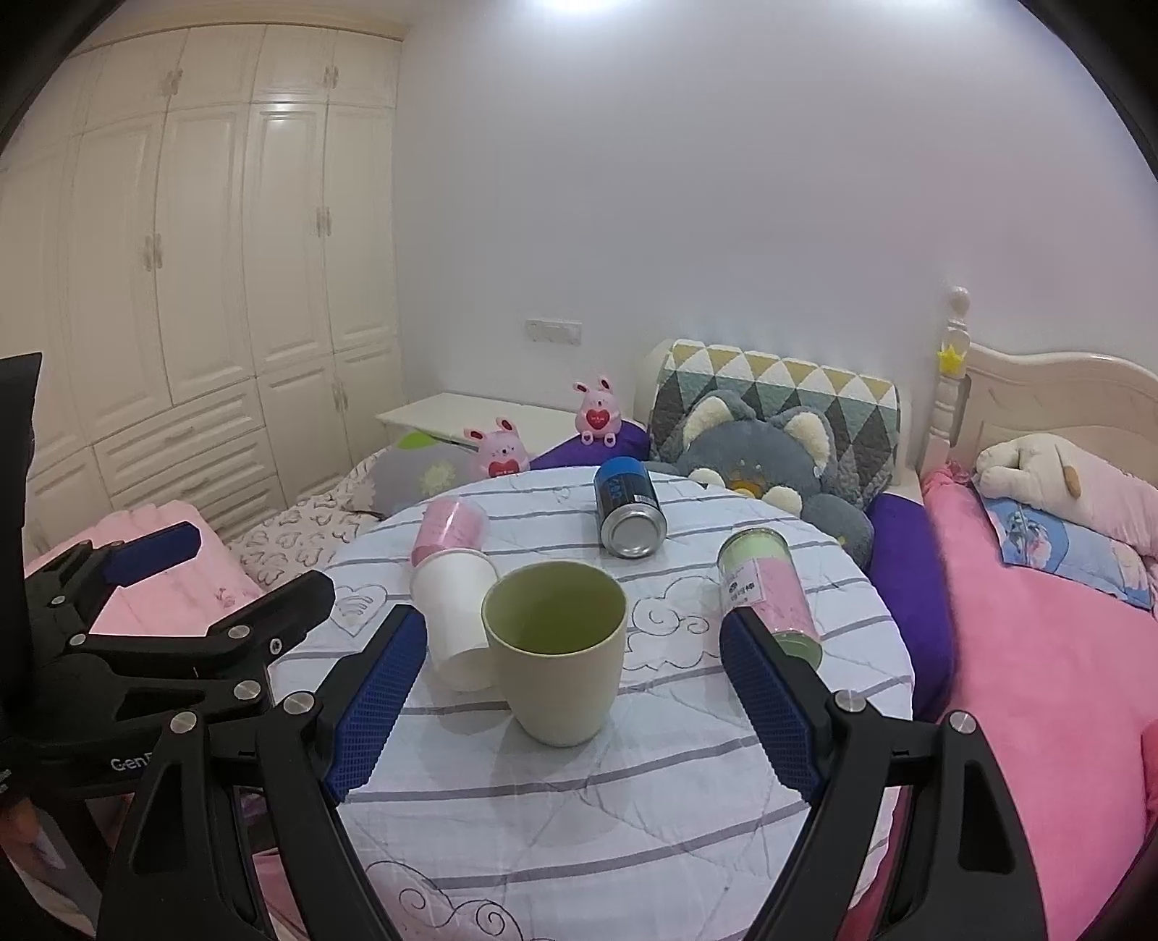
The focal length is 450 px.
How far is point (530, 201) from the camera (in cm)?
135.5
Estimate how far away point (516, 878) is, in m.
0.168
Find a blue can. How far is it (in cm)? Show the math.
Location: (633, 524)
Edges: (598, 510), (659, 504)
Size in the image = √((659 − 598)² + (510 − 504)²) = 61 px
Actual size ≈ 6.0 cm
Depth = focal length × actual size ÷ size in the image = 450 × 6.0 ÷ 61 = 44.3 cm
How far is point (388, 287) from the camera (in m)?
1.885
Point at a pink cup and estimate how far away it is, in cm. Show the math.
Location: (452, 520)
Edges: (419, 528), (481, 541)
Size in the image = √((481 − 419)² + (541 − 528)²) = 63 px
Actual size ≈ 5.9 cm
Depth = focal length × actual size ÷ size in the image = 450 × 5.9 ÷ 63 = 42.1 cm
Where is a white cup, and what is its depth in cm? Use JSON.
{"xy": [452, 583], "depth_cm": 30.6}
